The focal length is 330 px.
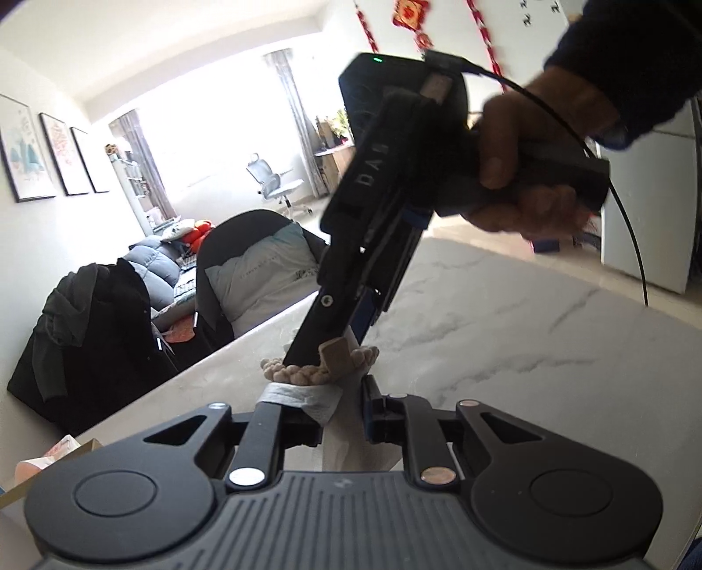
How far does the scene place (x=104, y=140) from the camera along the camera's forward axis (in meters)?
2.831

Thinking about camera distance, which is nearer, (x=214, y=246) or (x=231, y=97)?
(x=214, y=246)

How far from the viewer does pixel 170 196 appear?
388.5cm

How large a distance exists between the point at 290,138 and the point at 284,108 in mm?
489

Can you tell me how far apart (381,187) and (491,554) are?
0.123 metres

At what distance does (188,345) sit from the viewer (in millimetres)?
1011

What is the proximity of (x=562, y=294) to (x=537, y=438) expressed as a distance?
1.135 feet

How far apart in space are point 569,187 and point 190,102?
490.9 centimetres

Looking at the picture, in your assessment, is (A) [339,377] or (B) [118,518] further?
(A) [339,377]

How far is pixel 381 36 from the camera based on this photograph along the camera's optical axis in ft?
8.010

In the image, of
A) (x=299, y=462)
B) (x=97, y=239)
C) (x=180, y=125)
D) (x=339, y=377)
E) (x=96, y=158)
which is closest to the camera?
(x=339, y=377)

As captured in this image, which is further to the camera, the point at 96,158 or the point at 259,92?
the point at 259,92

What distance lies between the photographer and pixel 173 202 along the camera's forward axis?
12.801 ft

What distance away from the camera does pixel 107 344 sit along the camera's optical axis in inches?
32.80

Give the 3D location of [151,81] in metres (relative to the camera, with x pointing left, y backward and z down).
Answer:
(2.302, -2.726, -2.685)

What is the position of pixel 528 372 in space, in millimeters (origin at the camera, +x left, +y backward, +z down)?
(-177, -270, 65)

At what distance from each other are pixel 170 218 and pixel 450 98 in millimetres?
4560

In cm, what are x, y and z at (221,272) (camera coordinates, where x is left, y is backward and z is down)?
(42.7, -109.0, -11.4)

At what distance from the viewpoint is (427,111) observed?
0.421 feet

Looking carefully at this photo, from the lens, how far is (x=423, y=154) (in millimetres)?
146

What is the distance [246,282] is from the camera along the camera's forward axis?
3.603ft

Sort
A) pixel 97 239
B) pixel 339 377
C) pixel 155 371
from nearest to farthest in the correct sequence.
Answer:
pixel 339 377
pixel 155 371
pixel 97 239

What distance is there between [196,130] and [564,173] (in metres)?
4.812
